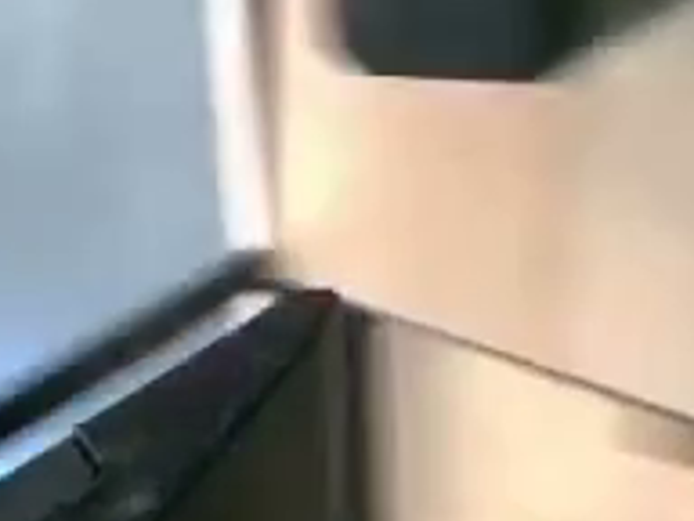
How far is it from the spot at [182, 454] over to the spot at [150, 95]?
(A) 1.42 m
(B) 2.97 m
(C) 6.23 m
(D) 13.05 m
(A)
Which is closer: the spot at [525, 352], the spot at [150, 95]?
(A) the spot at [525, 352]
(B) the spot at [150, 95]
(A)
So how far is the spot at [580, 175] from the spot at [45, 197]?
(A) 2.84 m
(B) 1.50 m
(B)
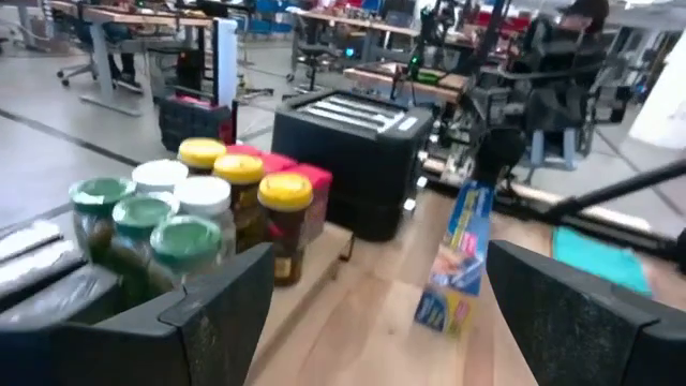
How far is it from the spot at [585, 291] over to the spot at [404, 93]?
(A) 3.89 m
(B) 0.76 m
(C) 2.26 m
(D) 1.31 m
(C)
Which is closer: the spot at [655, 101], the spot at [585, 291]?
(A) the spot at [655, 101]
(B) the spot at [585, 291]
(B)
So how far is the spot at [334, 306] from the spot at [163, 236]?
(A) 0.23 m
(B) 0.05 m
(C) 0.03 m
(D) 0.11 m
(A)
